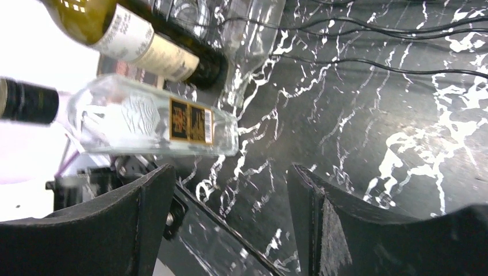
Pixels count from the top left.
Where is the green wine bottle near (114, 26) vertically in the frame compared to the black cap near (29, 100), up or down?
up
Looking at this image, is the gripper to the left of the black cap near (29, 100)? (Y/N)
N
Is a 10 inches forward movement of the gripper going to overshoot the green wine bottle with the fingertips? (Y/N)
Y
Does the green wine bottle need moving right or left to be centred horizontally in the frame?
right
